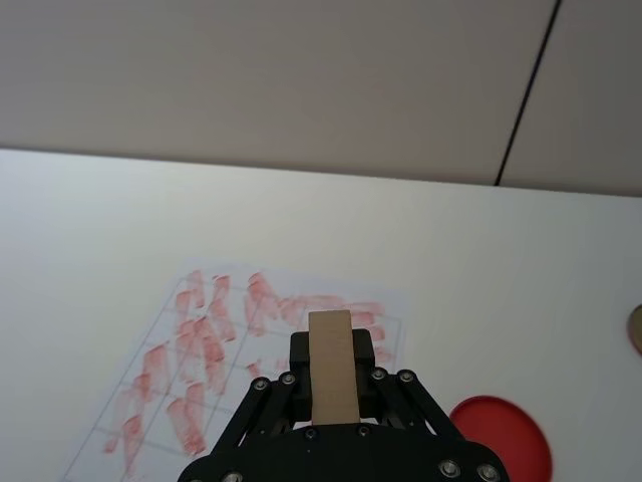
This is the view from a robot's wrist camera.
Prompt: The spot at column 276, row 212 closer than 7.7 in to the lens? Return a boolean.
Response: False

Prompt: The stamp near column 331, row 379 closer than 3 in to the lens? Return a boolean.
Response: False

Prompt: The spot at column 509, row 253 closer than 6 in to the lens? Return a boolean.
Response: False

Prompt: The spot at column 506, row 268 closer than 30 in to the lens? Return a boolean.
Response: True

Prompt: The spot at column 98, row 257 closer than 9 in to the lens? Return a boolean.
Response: False

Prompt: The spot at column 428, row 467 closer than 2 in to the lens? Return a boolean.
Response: False

